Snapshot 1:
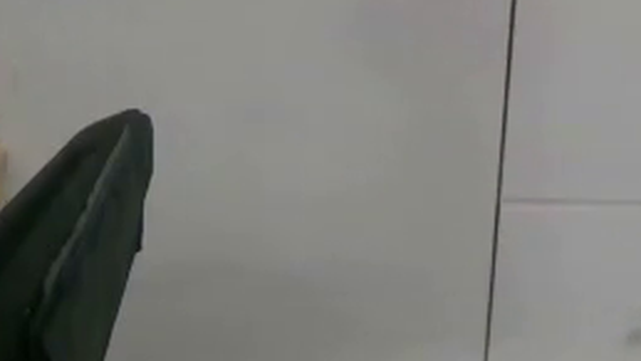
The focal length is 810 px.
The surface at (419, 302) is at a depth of 69.8 centimetres.
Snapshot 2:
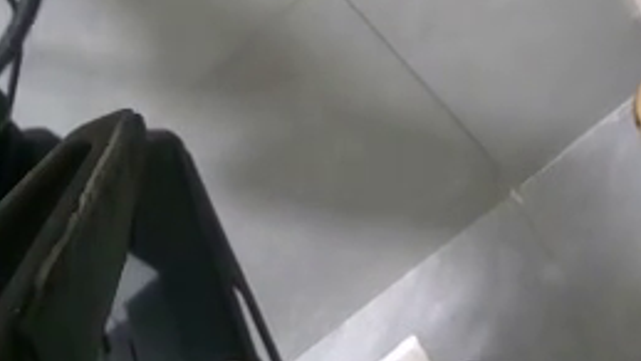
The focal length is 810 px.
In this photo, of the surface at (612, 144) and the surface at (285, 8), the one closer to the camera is the surface at (285, 8).
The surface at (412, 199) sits 86.8 centimetres from the camera.
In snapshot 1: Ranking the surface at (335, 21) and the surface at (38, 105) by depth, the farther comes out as the surface at (38, 105).
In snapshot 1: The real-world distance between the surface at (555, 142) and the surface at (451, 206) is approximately 9.8 centimetres.
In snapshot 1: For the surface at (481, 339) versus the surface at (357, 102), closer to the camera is the surface at (357, 102).
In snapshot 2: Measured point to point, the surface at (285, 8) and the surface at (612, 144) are 41.3 centimetres apart.
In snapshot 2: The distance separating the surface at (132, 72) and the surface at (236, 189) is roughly 17.1 centimetres.
